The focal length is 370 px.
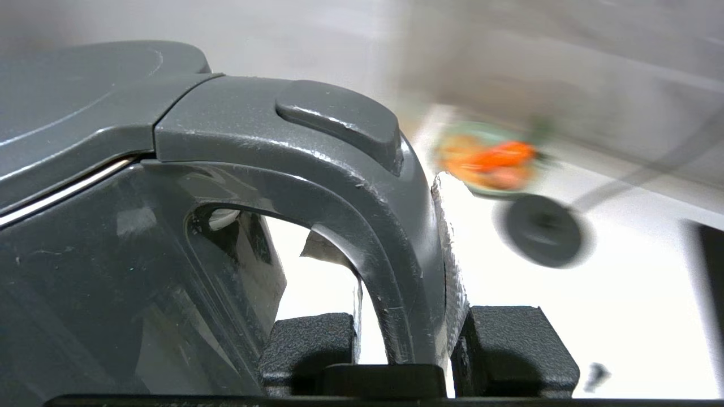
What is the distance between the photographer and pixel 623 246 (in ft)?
1.91

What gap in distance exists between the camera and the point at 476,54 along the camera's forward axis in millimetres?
670

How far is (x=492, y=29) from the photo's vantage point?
0.64m

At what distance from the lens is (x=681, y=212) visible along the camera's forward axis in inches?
25.35

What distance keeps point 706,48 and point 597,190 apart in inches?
9.90

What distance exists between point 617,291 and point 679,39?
0.39 m

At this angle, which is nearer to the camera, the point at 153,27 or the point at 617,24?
the point at 153,27

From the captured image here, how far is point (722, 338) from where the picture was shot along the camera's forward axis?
48.7 centimetres

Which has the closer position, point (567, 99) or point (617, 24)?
point (617, 24)

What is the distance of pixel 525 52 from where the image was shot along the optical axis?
639 mm

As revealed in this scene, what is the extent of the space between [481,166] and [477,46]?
8.72 inches

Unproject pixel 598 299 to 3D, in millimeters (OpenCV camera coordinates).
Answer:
(336, 128, 515)

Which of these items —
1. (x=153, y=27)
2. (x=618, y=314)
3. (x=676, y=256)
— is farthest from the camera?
(x=676, y=256)

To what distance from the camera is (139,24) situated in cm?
43.7

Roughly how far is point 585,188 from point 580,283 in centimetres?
21.7

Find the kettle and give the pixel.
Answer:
(141, 225)

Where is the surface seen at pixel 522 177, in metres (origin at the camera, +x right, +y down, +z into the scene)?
(0.279, -0.055, 0.635)

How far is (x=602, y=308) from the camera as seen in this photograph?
50.5 cm
